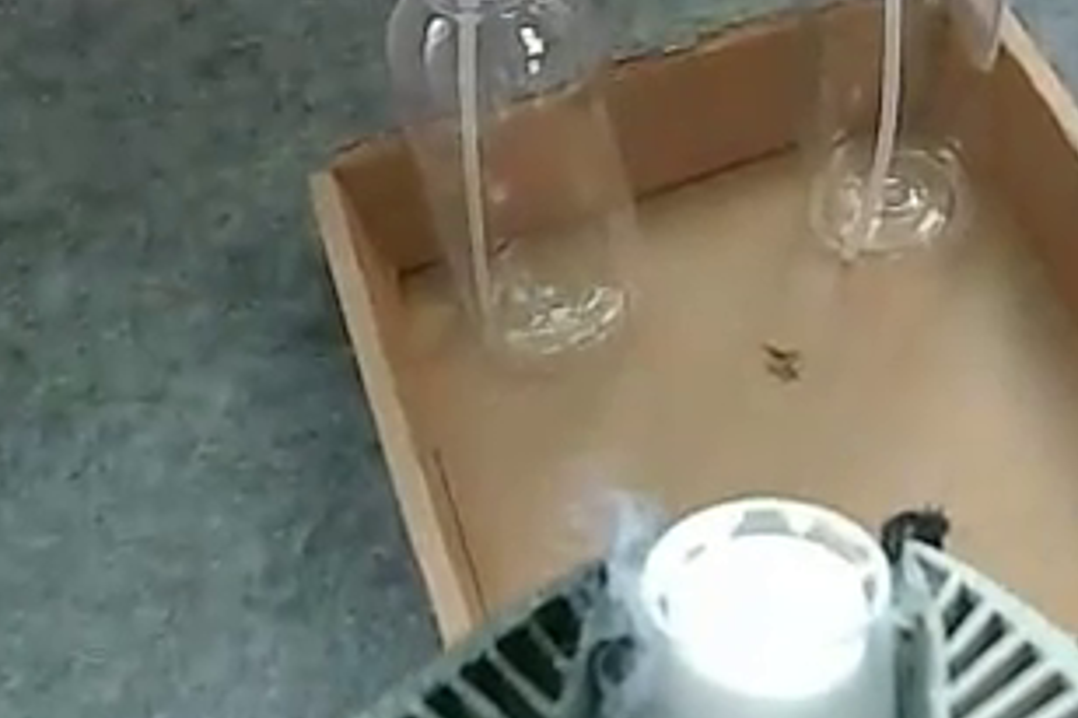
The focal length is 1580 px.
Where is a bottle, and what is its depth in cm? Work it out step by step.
Location: (498, 50)
Edges: (389, 64), (598, 22)
Apparent size = sqrt((598 - 389)^2 + (64 - 22)^2) = 213 px
True size ≈ 4.0 cm
Depth = focal length * true size / apparent size = 1580 * 4.0 / 213 = 29.7 cm
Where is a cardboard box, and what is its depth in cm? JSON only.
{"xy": [1037, 380], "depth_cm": 33.7}
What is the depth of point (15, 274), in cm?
36.9
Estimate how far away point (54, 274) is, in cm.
36.8
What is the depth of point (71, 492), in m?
0.337
